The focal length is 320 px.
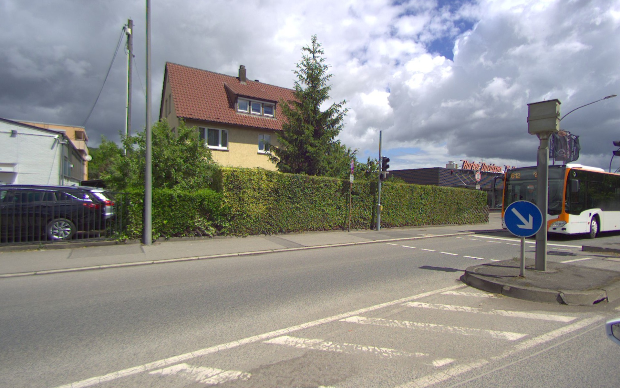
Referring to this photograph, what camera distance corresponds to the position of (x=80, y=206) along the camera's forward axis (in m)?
8.93

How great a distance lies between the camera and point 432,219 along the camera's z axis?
16.8m

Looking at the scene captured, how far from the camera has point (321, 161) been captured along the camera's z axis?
15.2 meters

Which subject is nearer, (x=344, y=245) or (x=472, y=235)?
(x=344, y=245)

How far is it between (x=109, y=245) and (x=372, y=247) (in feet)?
23.4

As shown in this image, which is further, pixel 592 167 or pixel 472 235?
pixel 592 167

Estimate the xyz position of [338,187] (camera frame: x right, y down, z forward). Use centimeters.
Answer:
(109, -36, 1306)

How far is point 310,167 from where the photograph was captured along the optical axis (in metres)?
15.4

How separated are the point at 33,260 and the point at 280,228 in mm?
6785

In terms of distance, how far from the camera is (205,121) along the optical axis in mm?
22558

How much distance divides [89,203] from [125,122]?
2657 mm

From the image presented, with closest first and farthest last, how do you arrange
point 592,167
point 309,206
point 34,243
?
point 34,243
point 309,206
point 592,167

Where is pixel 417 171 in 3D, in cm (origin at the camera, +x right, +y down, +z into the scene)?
(1071, -244, 3241)

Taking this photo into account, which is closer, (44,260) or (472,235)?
(44,260)

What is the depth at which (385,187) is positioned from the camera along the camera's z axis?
14628mm

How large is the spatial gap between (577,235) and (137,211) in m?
16.7

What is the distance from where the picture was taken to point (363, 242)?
33.7ft

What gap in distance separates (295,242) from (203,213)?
120 inches

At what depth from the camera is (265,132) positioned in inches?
994

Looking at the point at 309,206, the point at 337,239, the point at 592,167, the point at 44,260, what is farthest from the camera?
the point at 592,167

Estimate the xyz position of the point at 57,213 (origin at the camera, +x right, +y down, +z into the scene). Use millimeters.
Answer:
(-7086, 472, 8859)

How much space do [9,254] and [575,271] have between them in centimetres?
1160

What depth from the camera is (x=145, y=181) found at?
887 centimetres
